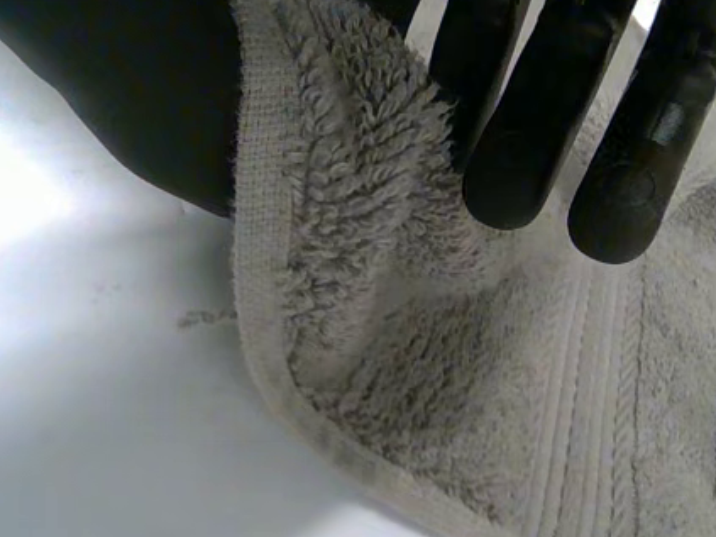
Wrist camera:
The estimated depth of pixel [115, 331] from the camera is 14 cm.
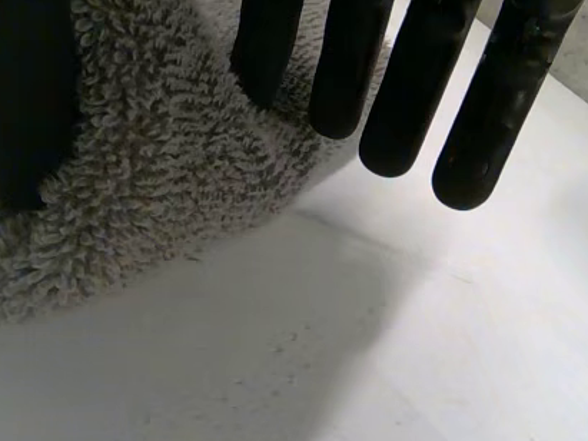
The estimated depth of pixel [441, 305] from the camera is 19 cm.
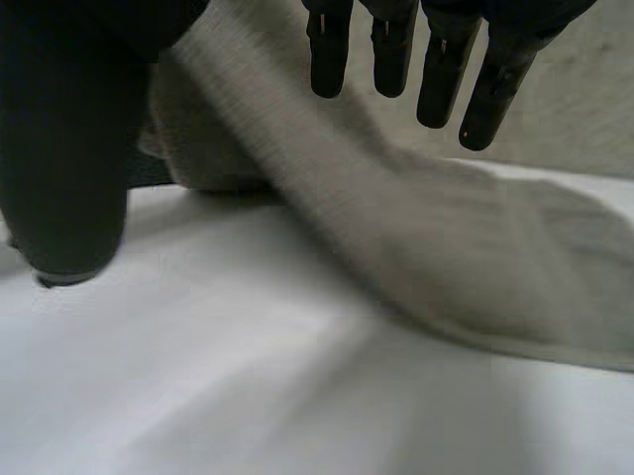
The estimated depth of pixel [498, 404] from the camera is 15 cm.
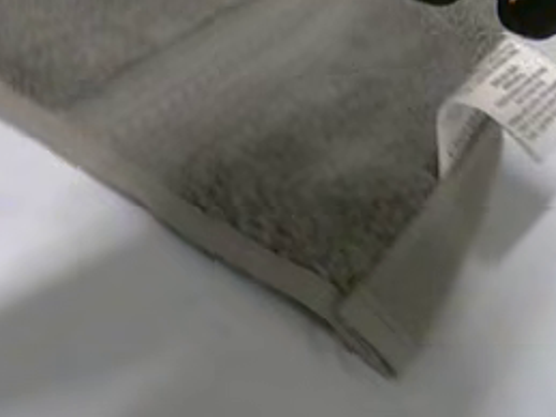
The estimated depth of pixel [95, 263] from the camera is 17 cm.
